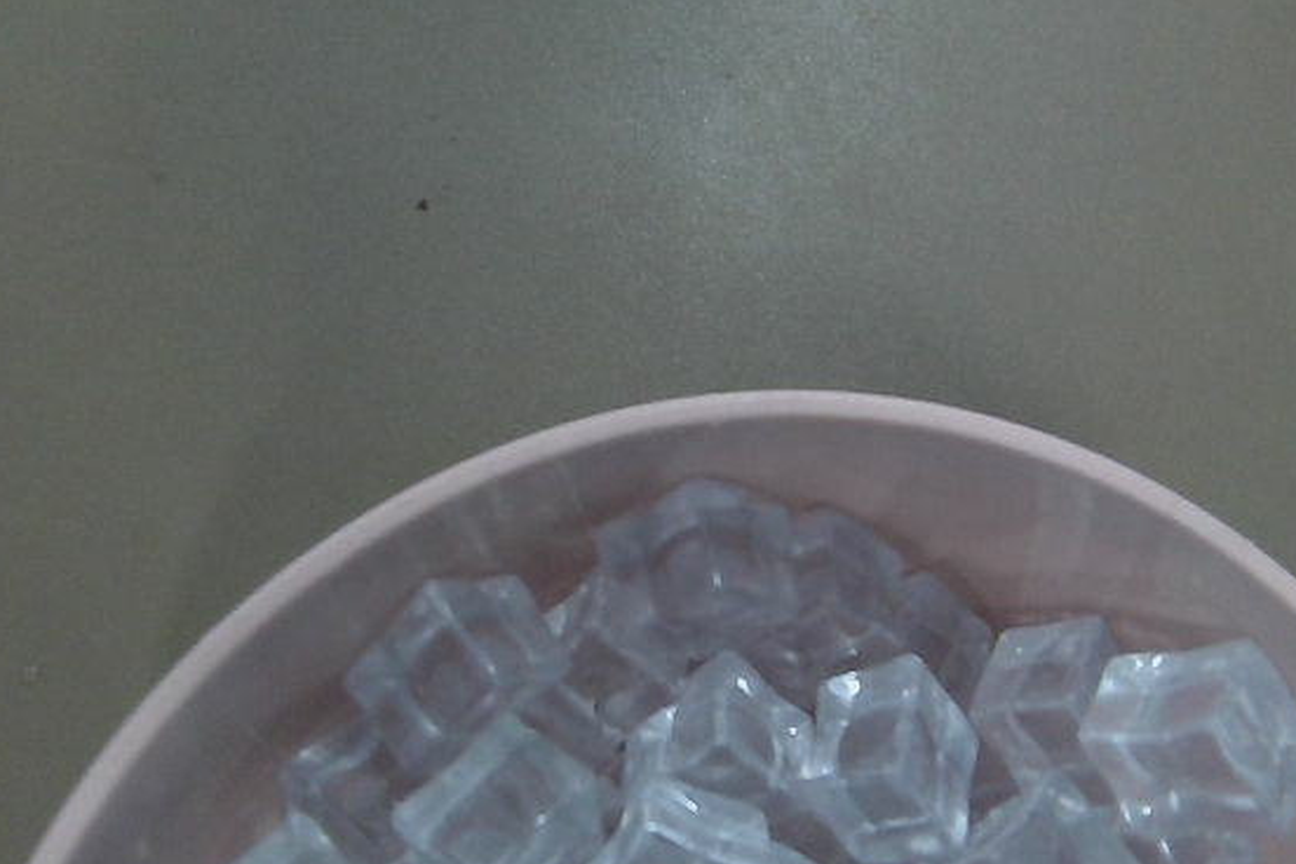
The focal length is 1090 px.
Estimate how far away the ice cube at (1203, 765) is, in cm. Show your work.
True size ≈ 2.6 cm
Endpoints: (1196, 651), (1207, 829)
Size in the image = √((1207 - 1196)² + (829 - 651)²) = 178 px
Distance = focal length · true size / size in the image = 1090 · 2.6 / 178 = 15.9 cm
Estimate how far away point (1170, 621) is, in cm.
16.1
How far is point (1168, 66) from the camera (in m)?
0.264
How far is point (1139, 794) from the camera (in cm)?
16.1
